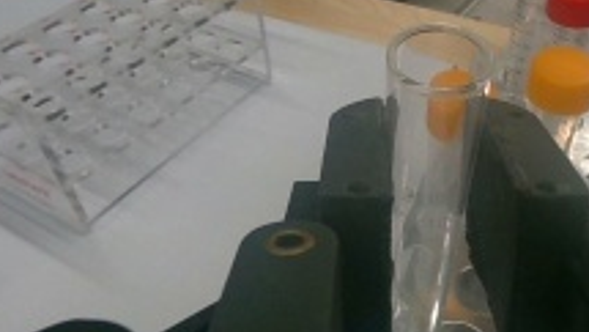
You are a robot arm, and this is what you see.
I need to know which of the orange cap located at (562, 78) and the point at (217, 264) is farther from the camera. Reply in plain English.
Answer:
That's the point at (217, 264).
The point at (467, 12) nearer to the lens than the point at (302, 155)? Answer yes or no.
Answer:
No
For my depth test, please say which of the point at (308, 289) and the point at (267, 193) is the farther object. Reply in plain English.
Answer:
The point at (267, 193), it's more distant.
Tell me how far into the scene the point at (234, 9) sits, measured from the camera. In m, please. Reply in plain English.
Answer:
Close to 0.528 meters.
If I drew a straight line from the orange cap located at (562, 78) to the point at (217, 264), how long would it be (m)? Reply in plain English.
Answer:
My estimate is 0.188 meters.
